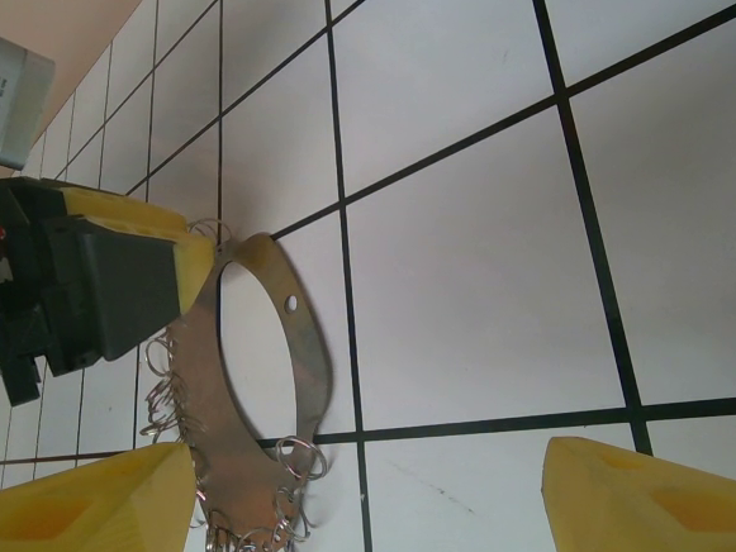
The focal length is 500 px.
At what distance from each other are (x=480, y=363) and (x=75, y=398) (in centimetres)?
37.2

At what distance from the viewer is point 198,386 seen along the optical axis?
275 mm

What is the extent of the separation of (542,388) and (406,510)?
0.067 meters

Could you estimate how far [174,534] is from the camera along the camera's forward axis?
0.277 ft

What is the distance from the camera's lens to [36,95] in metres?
0.178

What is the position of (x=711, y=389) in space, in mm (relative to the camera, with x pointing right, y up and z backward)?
(84, -28, -123)

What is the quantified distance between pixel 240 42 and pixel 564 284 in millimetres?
265

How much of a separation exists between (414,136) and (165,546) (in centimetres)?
16.7

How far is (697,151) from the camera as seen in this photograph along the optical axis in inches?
5.28

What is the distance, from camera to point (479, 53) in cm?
18.8

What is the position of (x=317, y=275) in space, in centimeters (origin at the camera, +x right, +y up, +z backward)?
(-2.3, 0.0, -22.7)

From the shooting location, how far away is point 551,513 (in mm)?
90

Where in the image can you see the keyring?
(321, 376)

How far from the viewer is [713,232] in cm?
12.8

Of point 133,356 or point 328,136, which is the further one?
point 133,356

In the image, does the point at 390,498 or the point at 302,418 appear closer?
the point at 390,498

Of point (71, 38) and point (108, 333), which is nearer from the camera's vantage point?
point (108, 333)

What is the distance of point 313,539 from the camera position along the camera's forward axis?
7.85 inches
